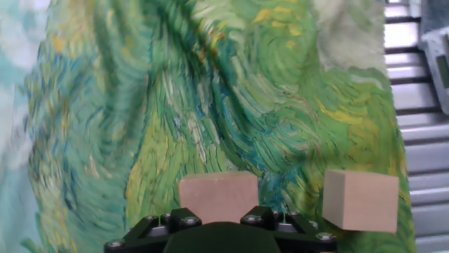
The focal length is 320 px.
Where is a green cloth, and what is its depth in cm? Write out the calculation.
Pixel: (178, 87)
Opposite edges: (28, 126), (397, 126)
Size in pixels = 397 - 28 = 369 px
Actual size: about 44.2 cm
Distance = focal length * actual size / size in pixels = 320 * 44.2 / 369 = 38.3 cm
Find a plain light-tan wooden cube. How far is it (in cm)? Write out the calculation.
Pixel: (360, 197)
Opposite edges: (358, 230), (362, 171)
Size in pixels = sqrt((362 - 358)^2 + (230 - 171)^2) = 59 px
Actual size: about 6.1 cm
Distance = focal length * actual size / size in pixels = 320 * 6.1 / 59 = 33.1 cm
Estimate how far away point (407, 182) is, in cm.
40.0
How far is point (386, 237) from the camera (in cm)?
39.4
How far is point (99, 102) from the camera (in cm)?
37.3
